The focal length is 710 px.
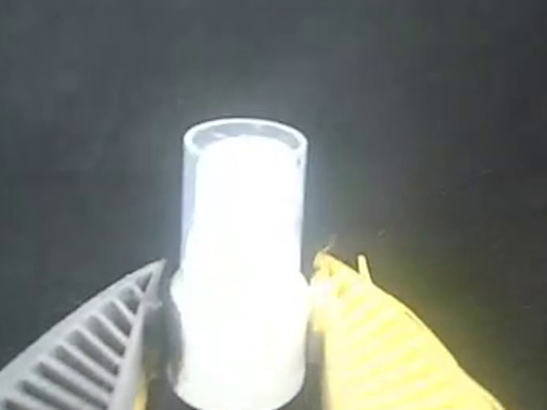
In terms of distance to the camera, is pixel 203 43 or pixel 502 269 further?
pixel 502 269

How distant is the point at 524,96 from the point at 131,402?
0.082 meters

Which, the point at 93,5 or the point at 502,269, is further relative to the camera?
the point at 502,269

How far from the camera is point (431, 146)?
5.00 inches

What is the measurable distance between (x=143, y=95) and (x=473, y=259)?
69 mm

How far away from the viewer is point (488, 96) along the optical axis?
124 millimetres

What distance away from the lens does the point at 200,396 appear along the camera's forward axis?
12.0 centimetres

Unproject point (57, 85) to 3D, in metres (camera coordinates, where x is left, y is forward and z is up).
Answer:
(0.036, 0.118, 0.020)

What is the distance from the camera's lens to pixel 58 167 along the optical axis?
123 mm

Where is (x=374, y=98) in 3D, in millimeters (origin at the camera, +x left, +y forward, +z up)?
(-17, 122, 18)

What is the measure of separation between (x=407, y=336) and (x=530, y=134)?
44mm

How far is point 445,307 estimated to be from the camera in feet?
0.466

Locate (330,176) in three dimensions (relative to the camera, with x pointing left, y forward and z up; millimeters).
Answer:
(-10, 128, 5)

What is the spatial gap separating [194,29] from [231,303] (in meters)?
0.045

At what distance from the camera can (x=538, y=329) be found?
14.6cm

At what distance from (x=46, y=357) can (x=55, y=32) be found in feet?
0.167

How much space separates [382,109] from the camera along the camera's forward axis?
123 mm

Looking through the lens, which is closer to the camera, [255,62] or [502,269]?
[255,62]

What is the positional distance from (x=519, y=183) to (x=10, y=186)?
0.091 meters

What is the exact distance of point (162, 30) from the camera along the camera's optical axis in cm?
11.5

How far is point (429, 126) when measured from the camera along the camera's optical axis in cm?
12.5
